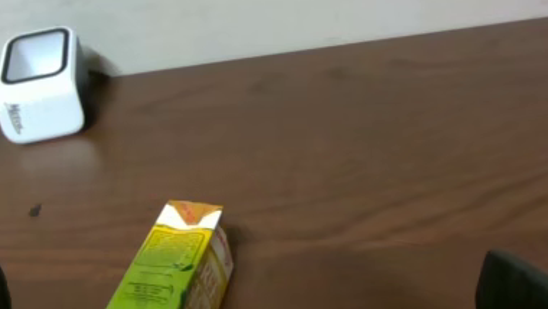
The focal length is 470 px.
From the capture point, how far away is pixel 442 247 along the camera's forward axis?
32.1 cm

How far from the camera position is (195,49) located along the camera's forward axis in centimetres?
60.0

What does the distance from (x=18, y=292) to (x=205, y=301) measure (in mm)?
152

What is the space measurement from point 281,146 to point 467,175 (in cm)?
15.6

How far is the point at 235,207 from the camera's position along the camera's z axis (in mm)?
372

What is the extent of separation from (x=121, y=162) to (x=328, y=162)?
0.639ft

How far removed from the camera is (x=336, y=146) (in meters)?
0.43

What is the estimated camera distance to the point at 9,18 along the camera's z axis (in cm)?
55.6

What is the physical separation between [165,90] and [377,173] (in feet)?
0.95

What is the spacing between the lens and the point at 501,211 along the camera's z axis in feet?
1.12

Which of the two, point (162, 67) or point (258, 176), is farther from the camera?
point (162, 67)

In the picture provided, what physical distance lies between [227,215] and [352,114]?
17.5cm

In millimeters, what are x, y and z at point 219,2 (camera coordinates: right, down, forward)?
(-67, -188, 567)

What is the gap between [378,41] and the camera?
1.988 feet

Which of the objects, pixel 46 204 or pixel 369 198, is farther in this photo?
pixel 46 204

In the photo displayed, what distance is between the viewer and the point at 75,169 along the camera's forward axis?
0.44m

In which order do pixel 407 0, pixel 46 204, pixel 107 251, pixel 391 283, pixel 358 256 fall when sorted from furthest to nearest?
pixel 407 0 → pixel 46 204 → pixel 107 251 → pixel 358 256 → pixel 391 283

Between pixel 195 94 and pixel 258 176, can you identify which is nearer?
pixel 258 176

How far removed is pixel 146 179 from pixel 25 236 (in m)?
0.11

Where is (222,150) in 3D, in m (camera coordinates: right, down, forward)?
(-0.049, -0.004, 0.440)

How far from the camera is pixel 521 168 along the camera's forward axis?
0.38 m

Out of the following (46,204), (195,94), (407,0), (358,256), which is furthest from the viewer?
(407,0)

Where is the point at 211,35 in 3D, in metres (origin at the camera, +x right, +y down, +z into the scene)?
(-0.081, -0.153, 0.590)
